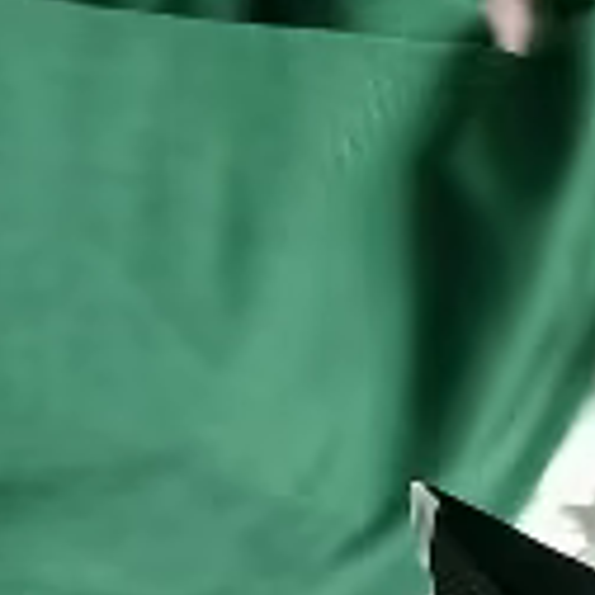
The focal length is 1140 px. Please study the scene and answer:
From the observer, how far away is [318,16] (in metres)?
0.297

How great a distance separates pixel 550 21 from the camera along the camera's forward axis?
0.354 m

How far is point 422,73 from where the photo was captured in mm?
319

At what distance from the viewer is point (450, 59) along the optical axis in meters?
0.325

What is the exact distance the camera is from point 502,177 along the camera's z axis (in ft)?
1.129

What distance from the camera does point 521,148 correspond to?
0.344m
